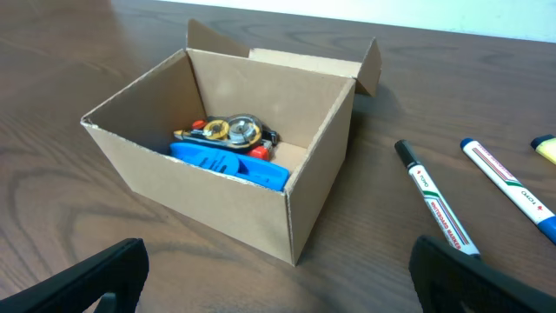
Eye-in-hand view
Tell me the along-axis distance from the gripper's tips to the box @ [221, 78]. In mm, please. Format: JSON -> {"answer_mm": 242}
Please give the horizontal and the vertical move that line up the jaws with the box. In mm, please. Format: JSON Count right and up as positive. -> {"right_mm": -61, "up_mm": 20}
How far apart are the jaw tips and the yellow highlighter? In mm, please. Format: JSON -> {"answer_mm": 332}
